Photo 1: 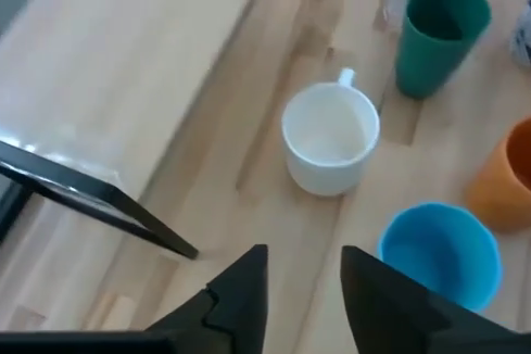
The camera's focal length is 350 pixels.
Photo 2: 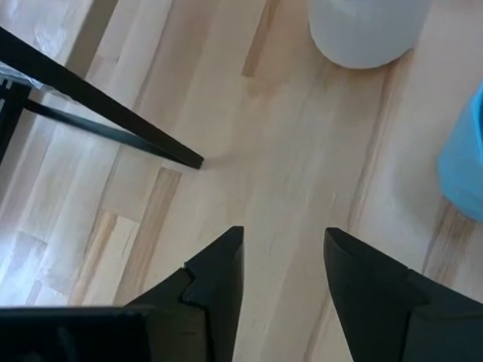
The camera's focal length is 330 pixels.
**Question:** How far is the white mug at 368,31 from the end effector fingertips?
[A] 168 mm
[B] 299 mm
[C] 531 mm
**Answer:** A

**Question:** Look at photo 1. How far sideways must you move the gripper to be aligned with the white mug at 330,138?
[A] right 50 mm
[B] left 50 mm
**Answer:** A

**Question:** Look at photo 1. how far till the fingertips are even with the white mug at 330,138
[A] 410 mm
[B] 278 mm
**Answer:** B

